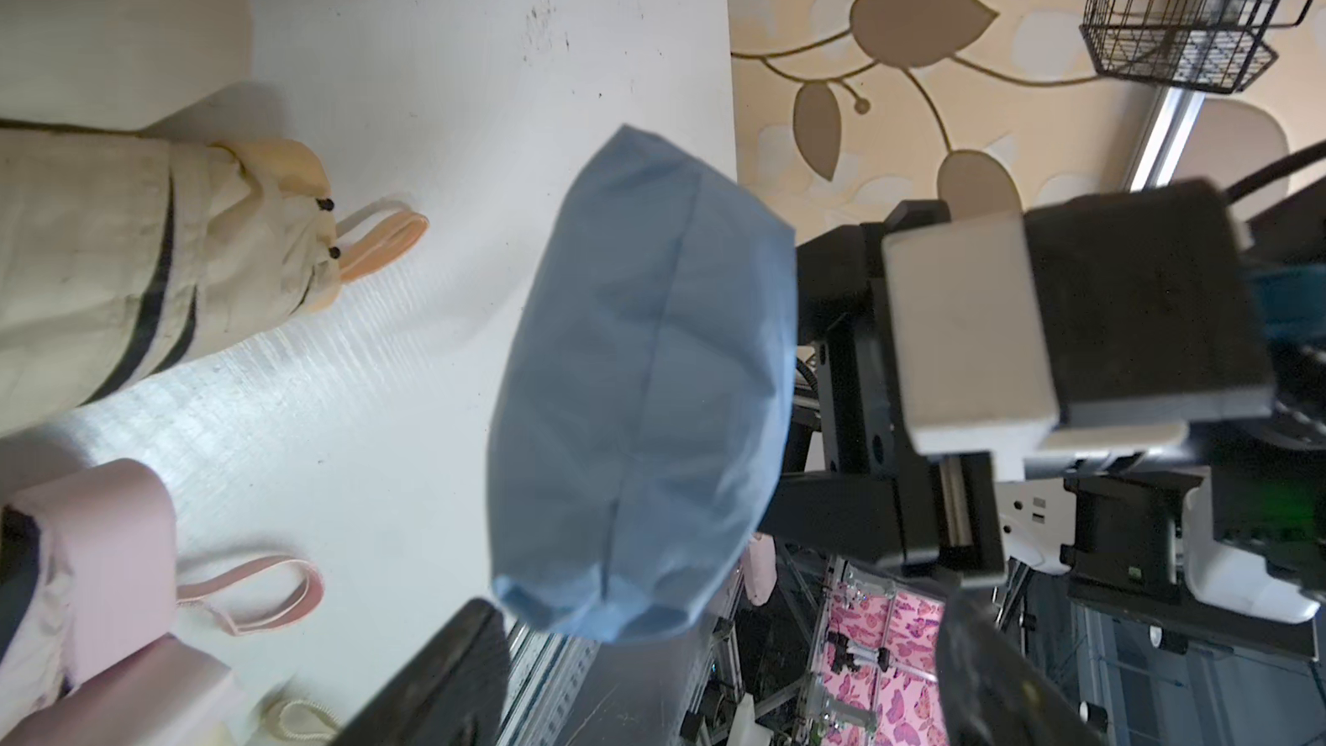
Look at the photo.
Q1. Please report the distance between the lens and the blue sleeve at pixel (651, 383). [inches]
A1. 3.3 inches

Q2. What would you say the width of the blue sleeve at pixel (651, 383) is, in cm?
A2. 4.6 centimeters

